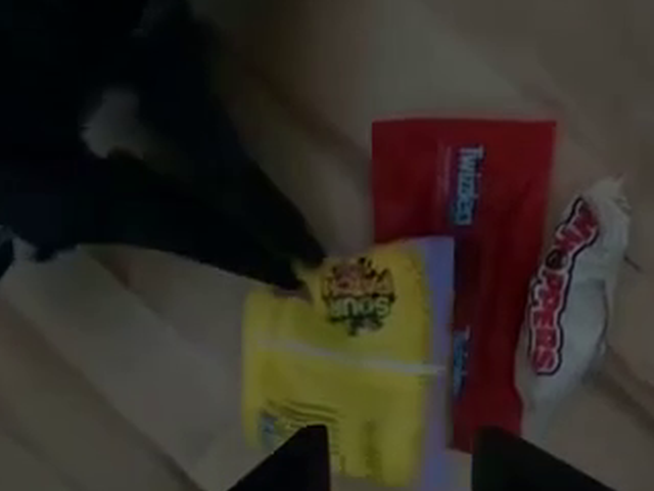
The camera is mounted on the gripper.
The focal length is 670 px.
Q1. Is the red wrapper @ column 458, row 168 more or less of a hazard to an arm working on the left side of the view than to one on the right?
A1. less

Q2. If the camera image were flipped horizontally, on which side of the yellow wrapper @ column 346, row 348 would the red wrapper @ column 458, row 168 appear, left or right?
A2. left

